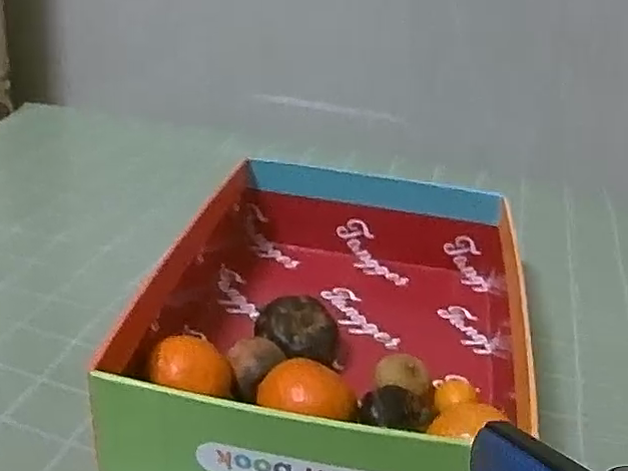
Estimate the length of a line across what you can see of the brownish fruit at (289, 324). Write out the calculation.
True size ≈ 4.1 cm
Opposite edges: (258, 319), (338, 334)
Size in pixels = √((338 − 258)² + (334 − 319)²) = 81 px
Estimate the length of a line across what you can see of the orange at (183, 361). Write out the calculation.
True size ≈ 3.5 cm
Opposite edges: (151, 354), (232, 373)
Size in pixels = √((232 − 151)² + (373 − 354)²) = 83 px
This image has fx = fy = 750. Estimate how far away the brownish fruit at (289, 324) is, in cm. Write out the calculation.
Depth = focal length × true size ÷ size in pixels = 750 × 4.1 ÷ 81 = 38.0 cm
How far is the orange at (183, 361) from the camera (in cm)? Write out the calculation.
Depth = focal length × true size ÷ size in pixels = 750 × 3.5 ÷ 83 = 31.6 cm
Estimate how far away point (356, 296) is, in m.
0.433
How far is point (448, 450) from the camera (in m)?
0.239
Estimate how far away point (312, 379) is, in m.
0.300
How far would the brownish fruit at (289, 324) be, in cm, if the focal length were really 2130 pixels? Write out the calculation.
Depth = focal length × true size ÷ size in pixels = 2130 × 4.1 ÷ 81 = 107.8 cm
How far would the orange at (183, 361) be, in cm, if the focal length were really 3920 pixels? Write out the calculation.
Depth = focal length × true size ÷ size in pixels = 3920 × 3.5 ÷ 83 = 165.3 cm
